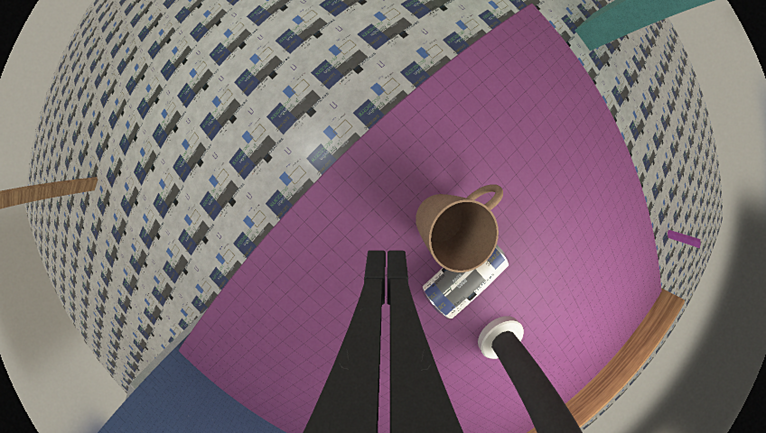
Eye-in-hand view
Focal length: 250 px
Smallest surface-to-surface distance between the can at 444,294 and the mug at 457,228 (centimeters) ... 1.0 cm
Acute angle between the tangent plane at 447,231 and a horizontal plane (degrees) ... 0 degrees
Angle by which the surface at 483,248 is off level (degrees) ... 90 degrees
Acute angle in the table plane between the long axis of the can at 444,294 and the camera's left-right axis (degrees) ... 45 degrees
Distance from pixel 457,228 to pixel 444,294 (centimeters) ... 10.1 cm
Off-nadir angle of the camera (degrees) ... 10 degrees
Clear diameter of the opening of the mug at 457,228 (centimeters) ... 7.6 cm
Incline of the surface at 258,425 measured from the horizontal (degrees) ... 90 degrees
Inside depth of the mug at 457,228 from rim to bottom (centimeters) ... 10.6 cm
